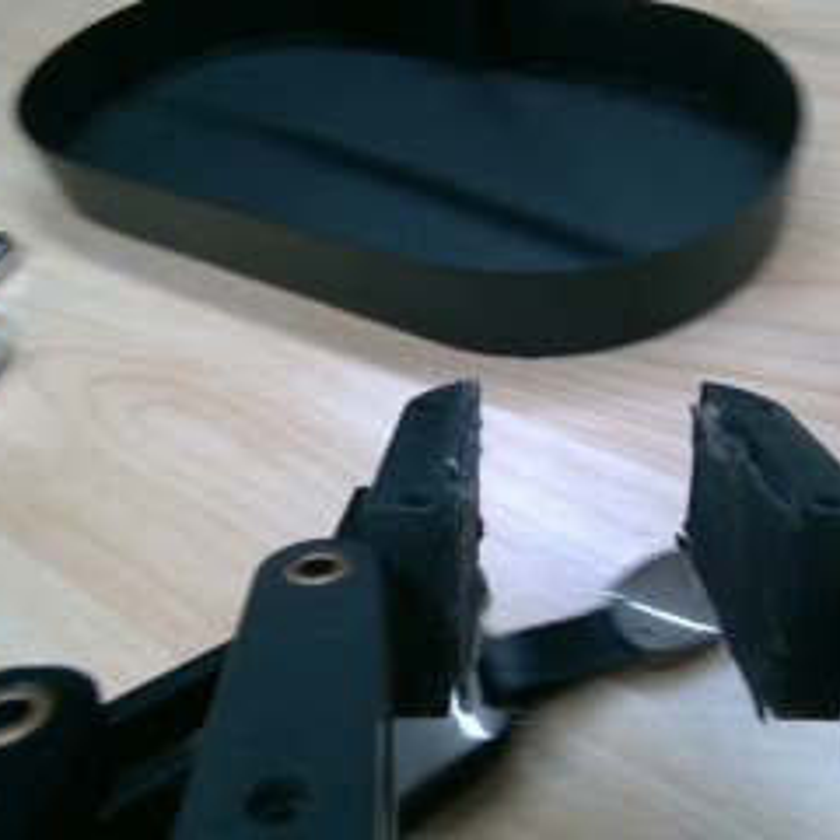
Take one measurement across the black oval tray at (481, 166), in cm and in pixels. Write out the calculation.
Physical span ≈ 24.4 cm
Edge pixels: (57, 178), (782, 178)
Span in the image = 782 - 57 = 725 px
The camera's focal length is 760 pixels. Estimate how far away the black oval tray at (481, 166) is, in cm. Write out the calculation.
Distance = focal length * physical span / span in the image = 760 * 24.4 / 725 = 25.6 cm
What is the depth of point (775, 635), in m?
0.08
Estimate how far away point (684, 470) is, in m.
0.18
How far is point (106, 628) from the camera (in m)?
0.17
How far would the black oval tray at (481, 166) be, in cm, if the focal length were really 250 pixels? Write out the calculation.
Distance = focal length * physical span / span in the image = 250 * 24.4 / 725 = 8.4 cm
